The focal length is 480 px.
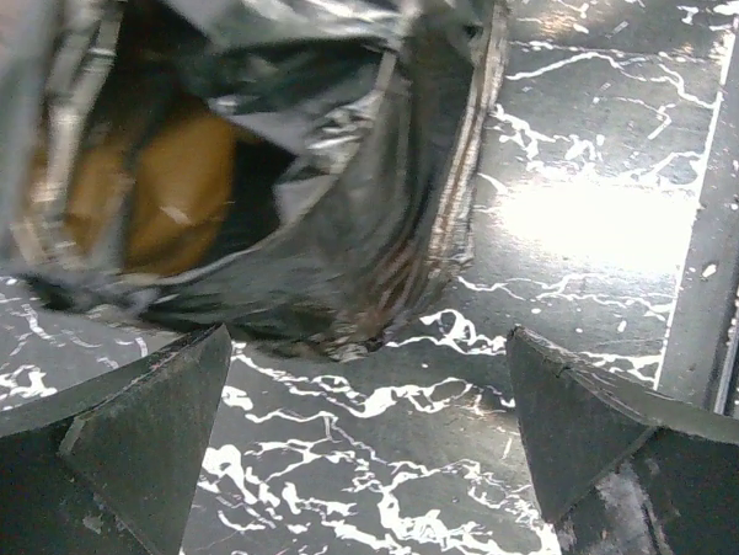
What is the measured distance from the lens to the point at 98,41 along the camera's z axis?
0.10 m

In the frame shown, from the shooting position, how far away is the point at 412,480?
13.52 inches

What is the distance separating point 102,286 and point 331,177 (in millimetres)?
53

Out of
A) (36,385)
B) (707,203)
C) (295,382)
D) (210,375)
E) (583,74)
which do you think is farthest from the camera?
(36,385)

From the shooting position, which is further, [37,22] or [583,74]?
[583,74]

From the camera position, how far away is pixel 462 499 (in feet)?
1.09

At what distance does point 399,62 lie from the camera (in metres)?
0.09

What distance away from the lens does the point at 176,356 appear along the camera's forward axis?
117mm

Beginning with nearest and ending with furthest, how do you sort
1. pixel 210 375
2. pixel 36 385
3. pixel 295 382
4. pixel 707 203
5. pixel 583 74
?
pixel 210 375 < pixel 707 203 < pixel 583 74 < pixel 295 382 < pixel 36 385

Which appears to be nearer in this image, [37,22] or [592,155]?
[37,22]

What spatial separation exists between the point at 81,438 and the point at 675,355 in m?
0.33

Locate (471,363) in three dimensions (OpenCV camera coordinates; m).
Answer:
(0.071, 0.060, 0.335)

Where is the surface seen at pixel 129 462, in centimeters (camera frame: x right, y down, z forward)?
(-4.8, 3.7, 9.4)

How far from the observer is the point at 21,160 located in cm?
9.4

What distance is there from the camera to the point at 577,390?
0.319 feet

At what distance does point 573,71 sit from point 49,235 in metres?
0.33

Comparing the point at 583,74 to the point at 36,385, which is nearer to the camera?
the point at 583,74

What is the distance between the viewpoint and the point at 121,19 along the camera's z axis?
101 mm

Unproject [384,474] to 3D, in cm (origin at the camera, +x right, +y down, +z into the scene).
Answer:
(1.1, 14.4, 34.9)

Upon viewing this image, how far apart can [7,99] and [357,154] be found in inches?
2.75

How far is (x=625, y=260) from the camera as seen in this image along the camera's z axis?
0.31m

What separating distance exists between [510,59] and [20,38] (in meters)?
0.31

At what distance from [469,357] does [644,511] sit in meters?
0.26
